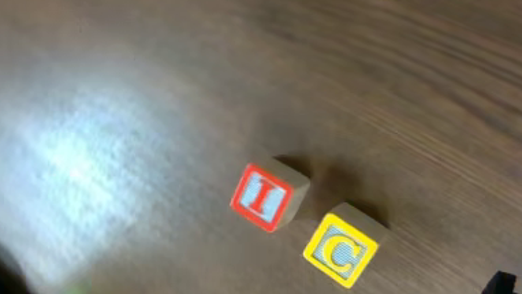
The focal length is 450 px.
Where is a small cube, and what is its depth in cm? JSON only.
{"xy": [349, 235], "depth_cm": 22.4}
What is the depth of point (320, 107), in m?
0.254
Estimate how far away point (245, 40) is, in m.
0.273
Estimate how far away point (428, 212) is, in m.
0.232
